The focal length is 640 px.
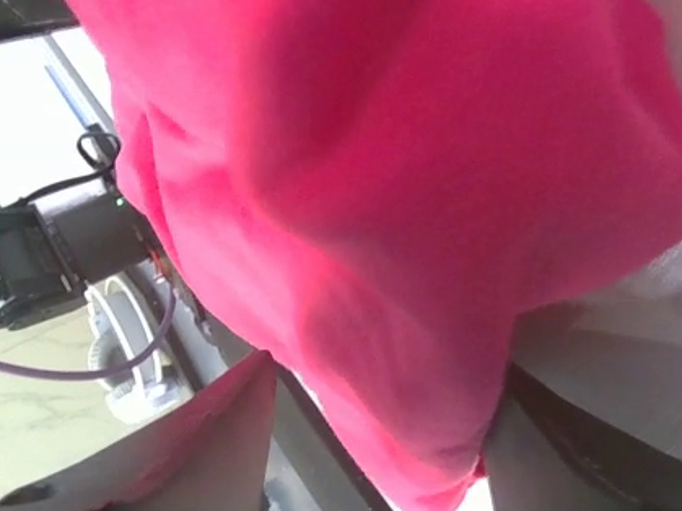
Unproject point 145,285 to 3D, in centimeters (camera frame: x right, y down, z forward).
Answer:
(-22.9, 3.5, 76.2)

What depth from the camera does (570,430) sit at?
0.085 m

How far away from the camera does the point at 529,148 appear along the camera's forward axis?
0.073 m

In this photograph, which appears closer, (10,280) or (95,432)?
(10,280)

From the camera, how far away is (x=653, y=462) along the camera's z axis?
0.240ft

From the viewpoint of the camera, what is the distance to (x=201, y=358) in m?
0.689

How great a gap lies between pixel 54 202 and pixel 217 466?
1.531 ft

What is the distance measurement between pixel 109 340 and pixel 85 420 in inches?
72.36

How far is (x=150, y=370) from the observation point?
2.777 ft

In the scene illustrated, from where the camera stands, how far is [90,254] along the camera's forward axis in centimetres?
50.0

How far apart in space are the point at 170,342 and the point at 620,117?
0.796 metres

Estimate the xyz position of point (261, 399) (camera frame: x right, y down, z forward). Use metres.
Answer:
(-0.015, 0.029, 0.127)

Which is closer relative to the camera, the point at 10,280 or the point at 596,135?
the point at 596,135

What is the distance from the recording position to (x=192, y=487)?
0.085 m

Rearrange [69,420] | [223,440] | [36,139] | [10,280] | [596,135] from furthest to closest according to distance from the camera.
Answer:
[69,420] > [36,139] > [10,280] > [223,440] > [596,135]

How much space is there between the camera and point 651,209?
0.249 feet

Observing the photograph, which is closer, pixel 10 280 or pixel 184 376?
pixel 10 280

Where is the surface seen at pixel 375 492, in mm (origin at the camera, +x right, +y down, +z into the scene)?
(19, 122, 317)

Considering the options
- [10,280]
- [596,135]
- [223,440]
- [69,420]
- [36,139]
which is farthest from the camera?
[69,420]

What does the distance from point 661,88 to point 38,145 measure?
2.809ft

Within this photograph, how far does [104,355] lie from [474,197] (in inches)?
33.53

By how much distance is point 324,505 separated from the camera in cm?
42.2

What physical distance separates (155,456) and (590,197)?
0.065 meters
